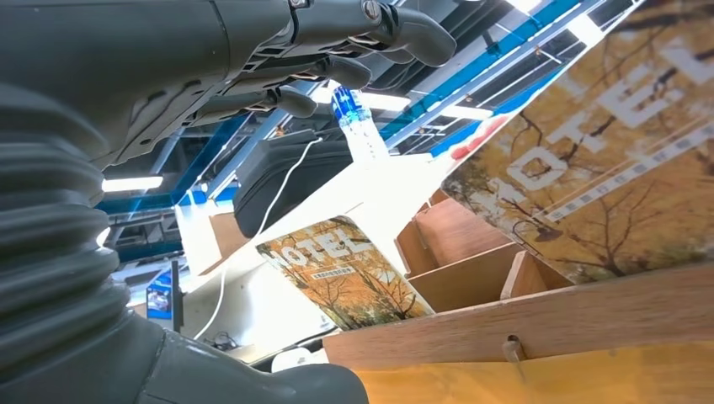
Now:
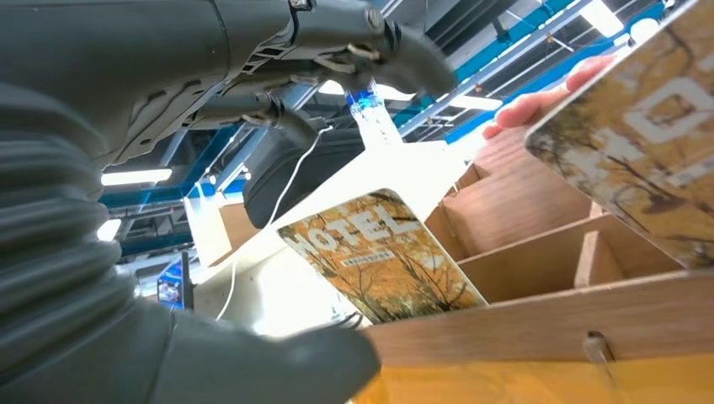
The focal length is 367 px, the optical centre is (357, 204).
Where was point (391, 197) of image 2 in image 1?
[347, 222]
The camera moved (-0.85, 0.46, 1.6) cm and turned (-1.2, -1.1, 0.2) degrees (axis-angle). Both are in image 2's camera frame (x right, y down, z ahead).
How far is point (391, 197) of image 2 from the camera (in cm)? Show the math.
Same point in image 1: (347, 222)
Lens distortion: small
Corrected for the turn = (347, 222) rotated by (1.2, 1.1, -0.2) degrees = (354, 214)
Shift in x = 354 - 391 = -37 px
Pixels from centre = 354 - 357 = -3 px
Depth = (focal length * move right - pixels from centre * move ahead) / shift = (367 * (-0.85) - (-3) * 1.6) / (-37) = (-311.95 - (-4.8)) / (-37) = -307.15 / (-37) = 8.3 cm
